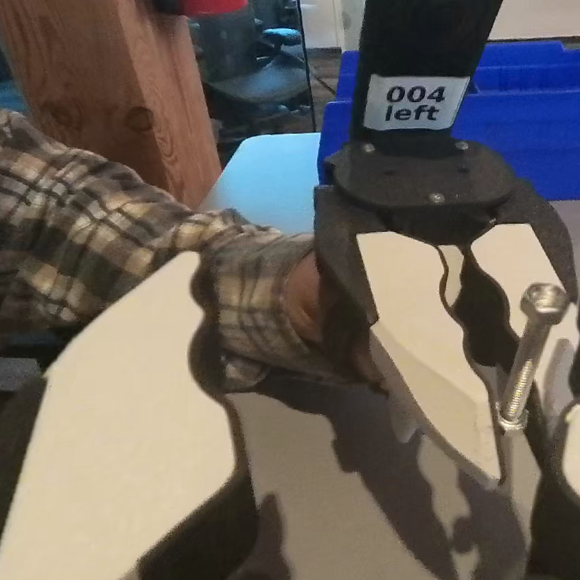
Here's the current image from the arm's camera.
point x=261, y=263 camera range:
11.1 inches
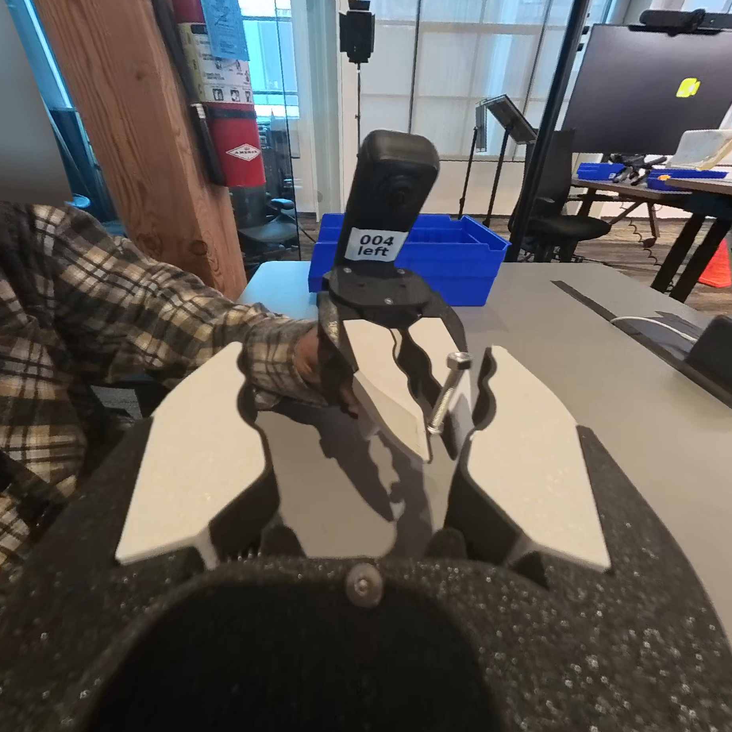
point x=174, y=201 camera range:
24.8 inches
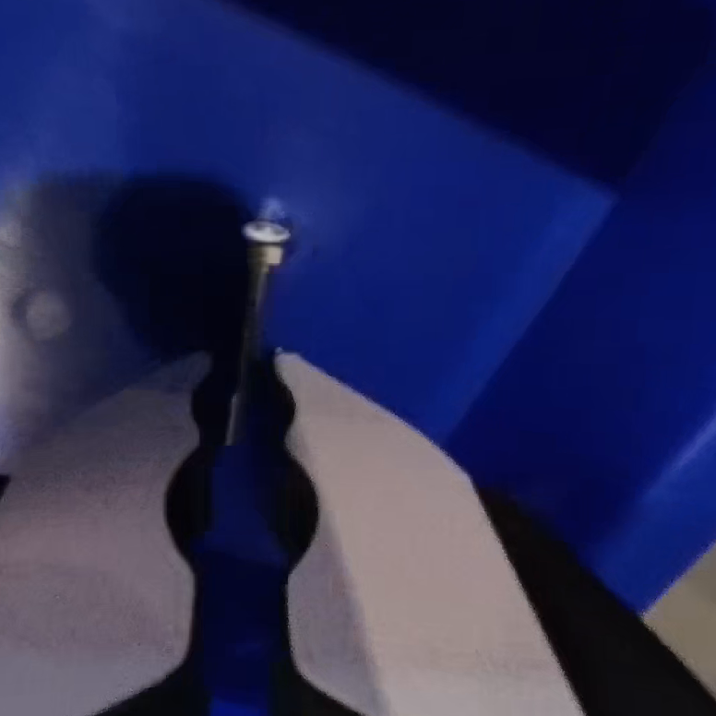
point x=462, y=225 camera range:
5.5 inches
